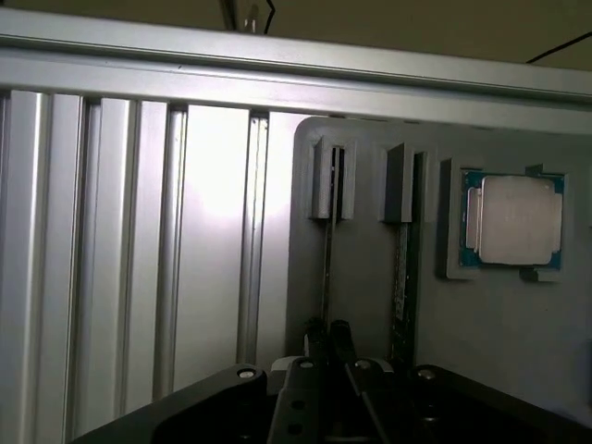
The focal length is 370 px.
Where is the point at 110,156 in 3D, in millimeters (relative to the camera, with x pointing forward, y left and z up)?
(170, 87, 33)

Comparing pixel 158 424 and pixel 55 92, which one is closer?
pixel 158 424

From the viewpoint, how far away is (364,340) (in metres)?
0.178

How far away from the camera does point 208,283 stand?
17.6 cm

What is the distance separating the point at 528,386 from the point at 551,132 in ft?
0.440

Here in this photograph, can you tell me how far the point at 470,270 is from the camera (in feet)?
0.568

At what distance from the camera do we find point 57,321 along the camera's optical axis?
0.552ft

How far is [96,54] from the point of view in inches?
6.75

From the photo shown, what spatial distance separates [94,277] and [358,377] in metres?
0.133

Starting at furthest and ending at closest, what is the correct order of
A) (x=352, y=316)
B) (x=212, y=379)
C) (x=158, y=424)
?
(x=352, y=316)
(x=212, y=379)
(x=158, y=424)

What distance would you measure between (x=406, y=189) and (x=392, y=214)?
0.015 meters

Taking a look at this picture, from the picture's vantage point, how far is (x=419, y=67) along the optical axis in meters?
0.184

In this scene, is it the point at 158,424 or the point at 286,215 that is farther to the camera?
the point at 286,215

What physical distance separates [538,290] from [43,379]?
0.812 ft

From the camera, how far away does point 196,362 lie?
17.5 cm

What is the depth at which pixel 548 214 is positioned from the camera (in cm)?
17.3

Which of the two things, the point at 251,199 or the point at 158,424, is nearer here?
the point at 158,424

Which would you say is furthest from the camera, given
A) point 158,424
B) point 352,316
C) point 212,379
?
point 352,316

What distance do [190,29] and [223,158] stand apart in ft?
0.206

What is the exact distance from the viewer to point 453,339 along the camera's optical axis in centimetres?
18.3

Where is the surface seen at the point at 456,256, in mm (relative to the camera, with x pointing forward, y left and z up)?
(173, -77, -15)

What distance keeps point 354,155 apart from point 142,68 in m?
0.111

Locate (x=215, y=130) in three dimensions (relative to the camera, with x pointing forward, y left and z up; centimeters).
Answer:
(17.6, 3.8, 4.6)
